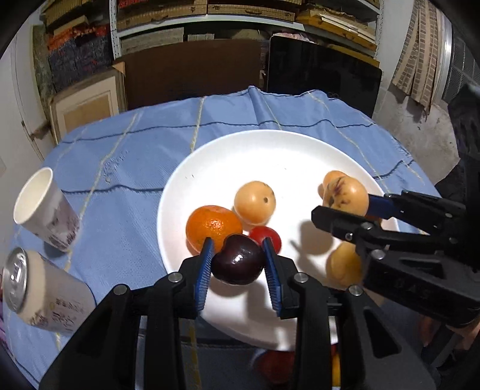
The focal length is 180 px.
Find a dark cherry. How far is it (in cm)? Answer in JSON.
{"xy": [238, 259], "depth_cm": 10.0}
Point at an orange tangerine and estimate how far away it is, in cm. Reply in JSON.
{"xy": [211, 226], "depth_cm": 13.2}
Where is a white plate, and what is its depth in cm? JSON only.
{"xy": [210, 156], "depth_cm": 21.8}
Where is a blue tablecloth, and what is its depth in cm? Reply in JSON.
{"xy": [135, 156], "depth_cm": 25.9}
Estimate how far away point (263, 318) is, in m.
0.119
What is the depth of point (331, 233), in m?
0.114
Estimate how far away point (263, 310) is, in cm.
12.5
